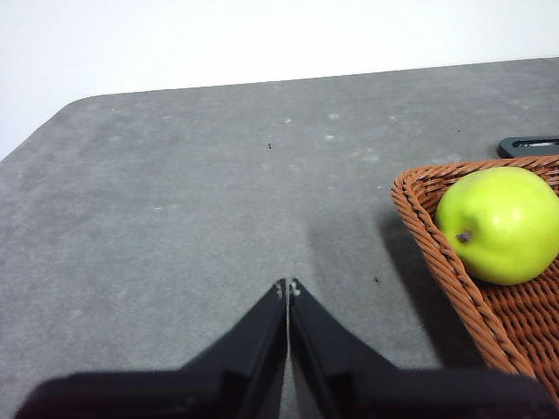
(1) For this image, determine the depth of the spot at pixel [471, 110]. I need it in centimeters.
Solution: 55.5 cm
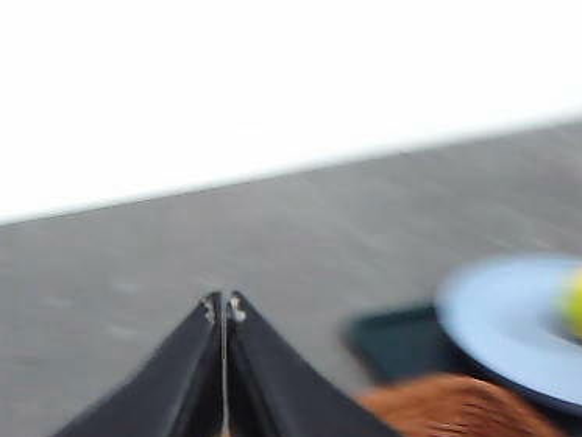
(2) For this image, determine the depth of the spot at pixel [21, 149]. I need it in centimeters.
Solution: 74.3 cm
